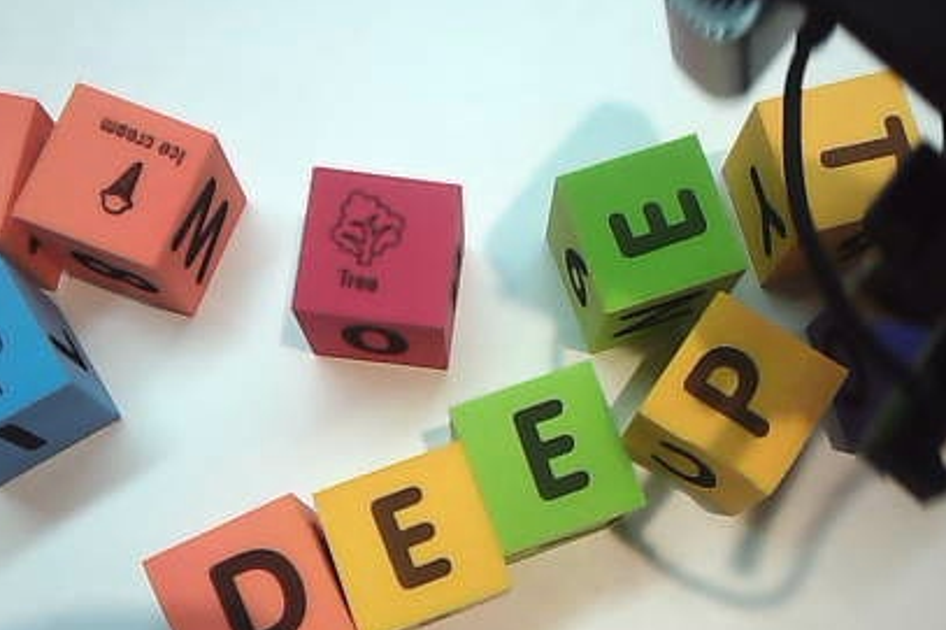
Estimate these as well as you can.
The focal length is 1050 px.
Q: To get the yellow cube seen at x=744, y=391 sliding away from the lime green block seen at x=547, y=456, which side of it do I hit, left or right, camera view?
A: left
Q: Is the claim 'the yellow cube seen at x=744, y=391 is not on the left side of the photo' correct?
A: yes
